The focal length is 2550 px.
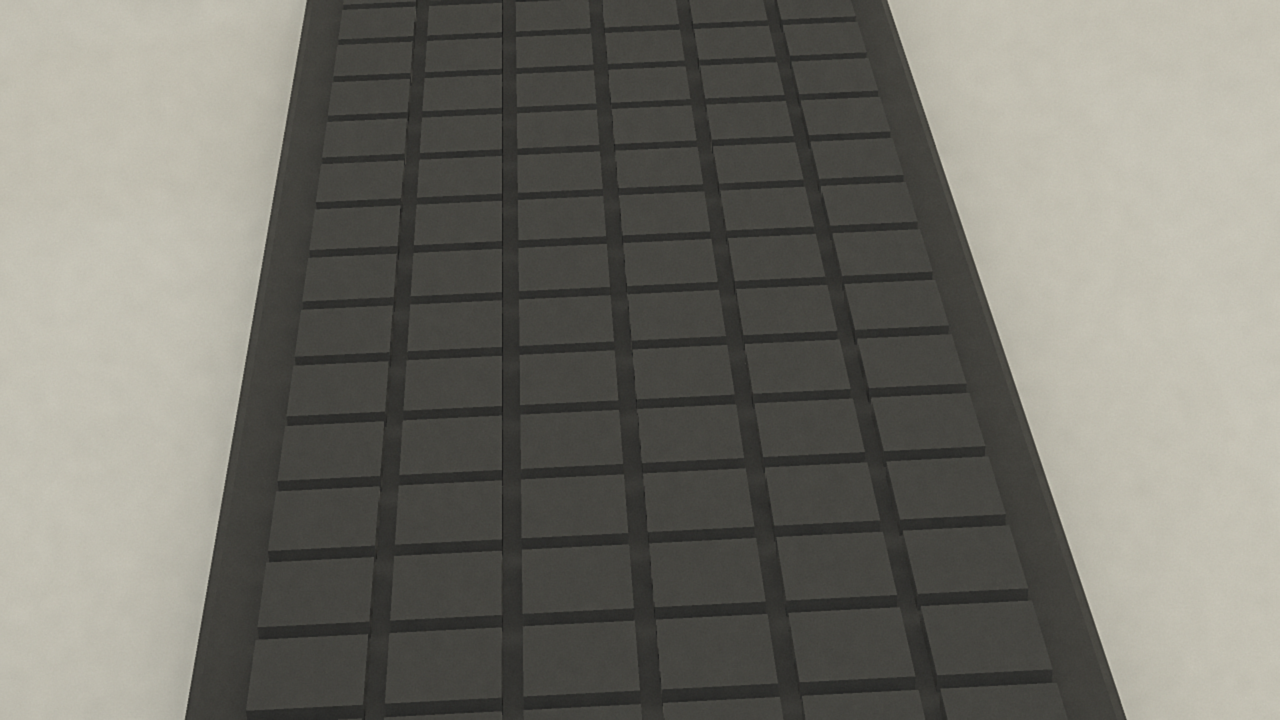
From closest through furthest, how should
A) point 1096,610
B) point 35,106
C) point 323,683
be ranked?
point 323,683
point 1096,610
point 35,106

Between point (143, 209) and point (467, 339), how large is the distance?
11.2 cm

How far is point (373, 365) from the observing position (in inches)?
16.79

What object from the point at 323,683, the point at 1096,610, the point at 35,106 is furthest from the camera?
the point at 35,106

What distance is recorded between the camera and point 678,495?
39.0cm

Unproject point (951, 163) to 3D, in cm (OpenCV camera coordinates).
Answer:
(6.4, -4.0, 52.3)

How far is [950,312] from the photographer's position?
1.451ft

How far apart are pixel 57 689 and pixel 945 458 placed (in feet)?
0.46

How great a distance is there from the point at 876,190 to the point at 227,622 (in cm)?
16.4

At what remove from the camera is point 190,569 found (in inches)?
16.01

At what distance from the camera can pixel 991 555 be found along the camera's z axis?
1.229 ft

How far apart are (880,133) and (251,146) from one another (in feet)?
0.45

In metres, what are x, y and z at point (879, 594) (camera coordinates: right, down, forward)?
(0.035, 0.034, 0.367)

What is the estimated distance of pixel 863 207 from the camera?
471 millimetres

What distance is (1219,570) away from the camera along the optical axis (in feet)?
1.31

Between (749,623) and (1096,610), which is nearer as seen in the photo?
(749,623)

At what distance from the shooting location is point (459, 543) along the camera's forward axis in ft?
1.25

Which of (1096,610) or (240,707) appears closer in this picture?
(240,707)

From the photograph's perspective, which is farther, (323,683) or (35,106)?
(35,106)

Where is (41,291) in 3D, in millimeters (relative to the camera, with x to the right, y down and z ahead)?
(-115, -13, 487)

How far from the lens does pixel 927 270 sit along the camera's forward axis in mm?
449

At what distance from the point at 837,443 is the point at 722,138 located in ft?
0.37

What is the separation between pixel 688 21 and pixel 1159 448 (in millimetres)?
172
